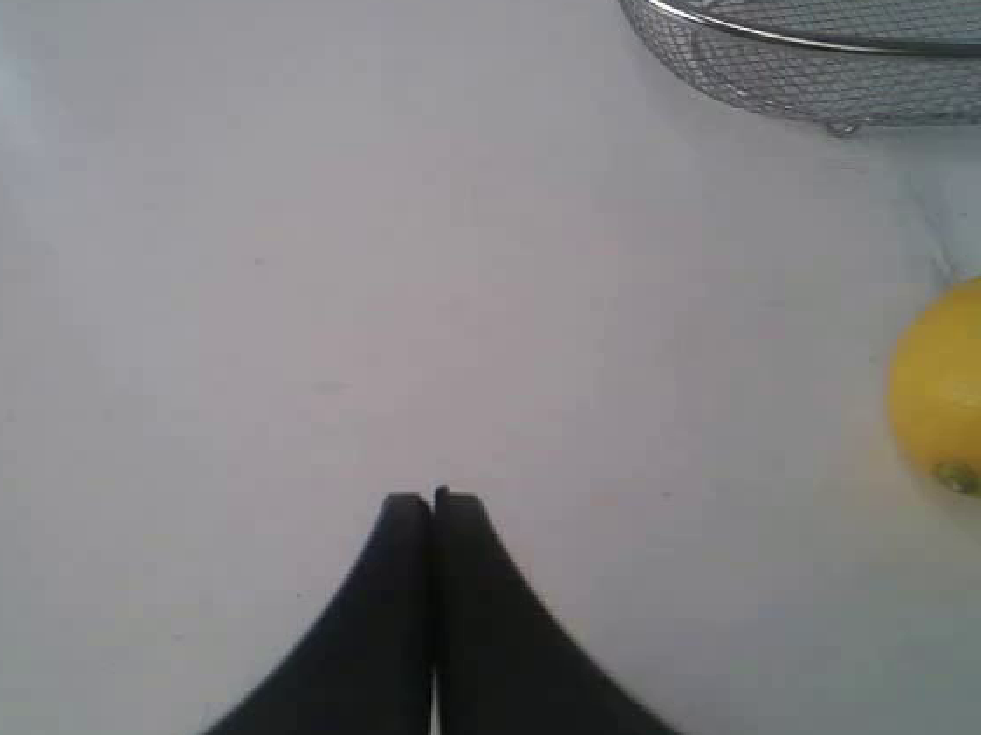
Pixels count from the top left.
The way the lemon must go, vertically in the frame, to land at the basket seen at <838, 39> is up.
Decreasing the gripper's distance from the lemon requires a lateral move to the right.
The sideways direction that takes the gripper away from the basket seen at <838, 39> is left.
